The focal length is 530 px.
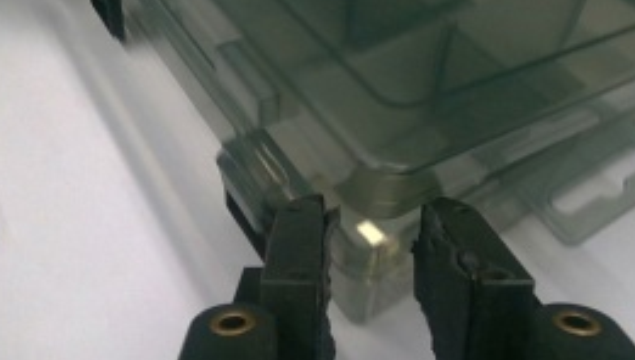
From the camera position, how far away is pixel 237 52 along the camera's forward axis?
122 mm

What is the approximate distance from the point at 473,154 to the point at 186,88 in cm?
11.9

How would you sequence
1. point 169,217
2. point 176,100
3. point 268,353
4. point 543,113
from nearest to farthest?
point 268,353, point 543,113, point 169,217, point 176,100

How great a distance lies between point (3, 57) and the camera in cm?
20.5

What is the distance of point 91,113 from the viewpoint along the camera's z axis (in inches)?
7.36

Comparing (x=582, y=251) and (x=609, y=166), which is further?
(x=582, y=251)

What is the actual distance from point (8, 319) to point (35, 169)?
2.06 inches

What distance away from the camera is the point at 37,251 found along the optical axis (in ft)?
0.50

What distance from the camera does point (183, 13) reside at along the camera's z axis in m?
0.15

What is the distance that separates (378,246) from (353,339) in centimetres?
5.5

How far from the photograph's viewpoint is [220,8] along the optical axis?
13.3cm

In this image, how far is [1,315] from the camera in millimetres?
140

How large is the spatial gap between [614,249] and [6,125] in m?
0.20

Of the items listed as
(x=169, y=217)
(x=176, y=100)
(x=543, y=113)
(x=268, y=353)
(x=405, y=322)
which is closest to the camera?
(x=268, y=353)

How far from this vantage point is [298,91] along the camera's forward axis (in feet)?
0.34

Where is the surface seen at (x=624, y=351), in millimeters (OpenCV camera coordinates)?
(35, 20, 59)

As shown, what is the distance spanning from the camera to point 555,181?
108mm

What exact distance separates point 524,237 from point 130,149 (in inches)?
5.03

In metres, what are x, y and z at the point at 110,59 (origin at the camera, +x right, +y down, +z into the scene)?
(-0.079, -0.046, 0.205)

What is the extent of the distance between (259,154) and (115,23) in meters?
0.12

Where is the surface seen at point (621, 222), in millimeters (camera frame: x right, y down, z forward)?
(93, 13, 158)

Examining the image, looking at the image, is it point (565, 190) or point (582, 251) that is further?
point (582, 251)

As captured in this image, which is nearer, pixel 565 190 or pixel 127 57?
pixel 565 190
